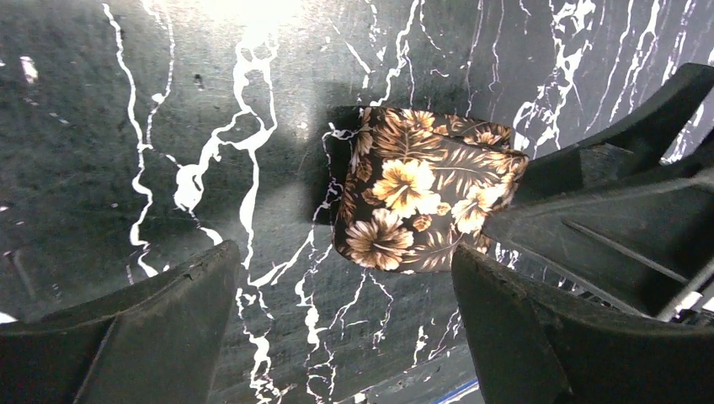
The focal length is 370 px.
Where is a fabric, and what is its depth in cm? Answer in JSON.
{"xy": [434, 174], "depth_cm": 15.5}
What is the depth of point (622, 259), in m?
0.160
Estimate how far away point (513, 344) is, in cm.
9.4
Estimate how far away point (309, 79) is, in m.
0.163
